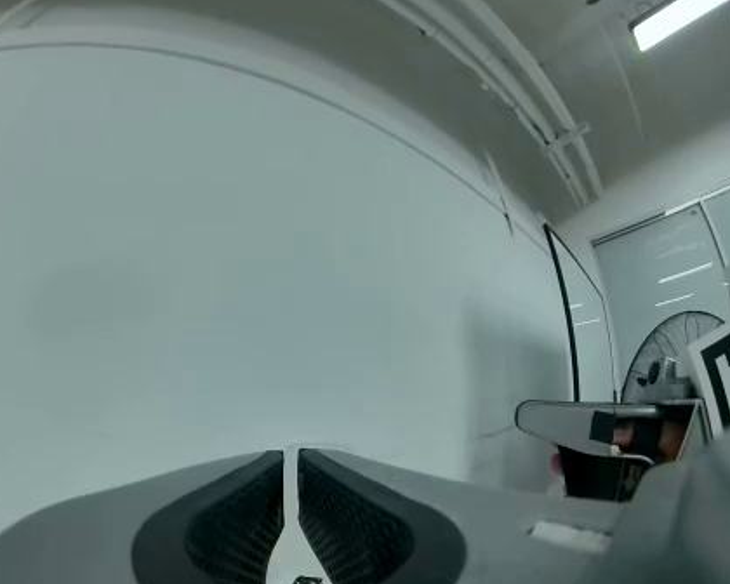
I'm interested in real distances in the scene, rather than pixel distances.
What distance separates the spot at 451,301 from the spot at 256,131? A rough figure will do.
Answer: about 80 centimeters
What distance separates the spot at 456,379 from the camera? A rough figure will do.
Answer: about 81 centimeters
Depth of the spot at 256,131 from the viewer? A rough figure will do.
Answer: about 64 centimeters
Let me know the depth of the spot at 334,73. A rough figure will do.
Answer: about 106 centimeters
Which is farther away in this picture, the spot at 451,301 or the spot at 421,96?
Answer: the spot at 421,96
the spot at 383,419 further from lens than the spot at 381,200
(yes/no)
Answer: no
